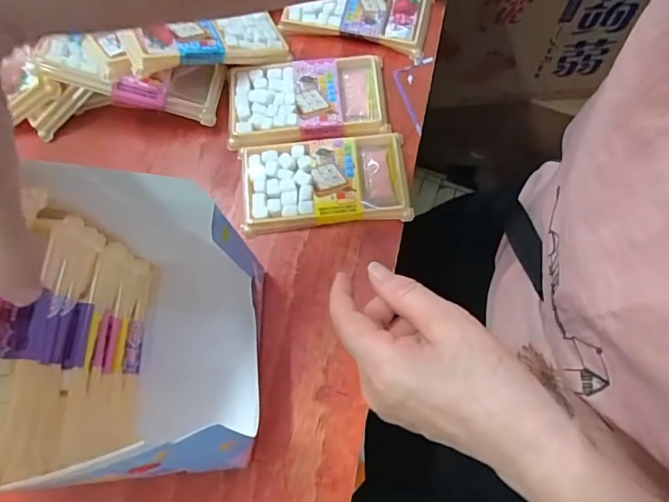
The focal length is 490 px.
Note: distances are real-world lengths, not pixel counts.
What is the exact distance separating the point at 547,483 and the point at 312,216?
24.4 centimetres

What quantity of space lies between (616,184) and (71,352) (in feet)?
1.051

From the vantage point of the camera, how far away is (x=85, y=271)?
11.94 inches

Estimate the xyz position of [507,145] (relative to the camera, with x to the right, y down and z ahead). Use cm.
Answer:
(35.8, -21.8, 98.7)

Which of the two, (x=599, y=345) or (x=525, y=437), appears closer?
(x=525, y=437)

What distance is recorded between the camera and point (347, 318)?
276 mm

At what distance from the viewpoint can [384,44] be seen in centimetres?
45.0

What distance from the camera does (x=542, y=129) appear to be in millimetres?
921

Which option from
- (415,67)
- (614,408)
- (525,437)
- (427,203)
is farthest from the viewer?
(427,203)

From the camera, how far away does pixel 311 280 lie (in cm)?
38.8

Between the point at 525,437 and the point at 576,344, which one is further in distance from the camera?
the point at 576,344

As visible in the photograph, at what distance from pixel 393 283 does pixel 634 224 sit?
13.3 cm

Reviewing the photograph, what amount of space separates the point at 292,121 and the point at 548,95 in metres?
0.631

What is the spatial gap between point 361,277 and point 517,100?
63.9 cm

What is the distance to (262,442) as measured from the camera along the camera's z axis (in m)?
0.351

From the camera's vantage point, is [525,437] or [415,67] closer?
[525,437]

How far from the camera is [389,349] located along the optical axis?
9.82 inches

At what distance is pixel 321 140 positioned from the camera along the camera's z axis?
413 millimetres

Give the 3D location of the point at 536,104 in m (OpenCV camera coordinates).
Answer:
(0.375, -0.271, 0.886)

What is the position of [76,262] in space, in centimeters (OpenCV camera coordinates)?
(-15.1, 0.7, 29.7)

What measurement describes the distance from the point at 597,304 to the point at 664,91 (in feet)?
0.419

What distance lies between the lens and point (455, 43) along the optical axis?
738 mm

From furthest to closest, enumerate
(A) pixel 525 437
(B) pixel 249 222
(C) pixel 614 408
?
(B) pixel 249 222 → (C) pixel 614 408 → (A) pixel 525 437
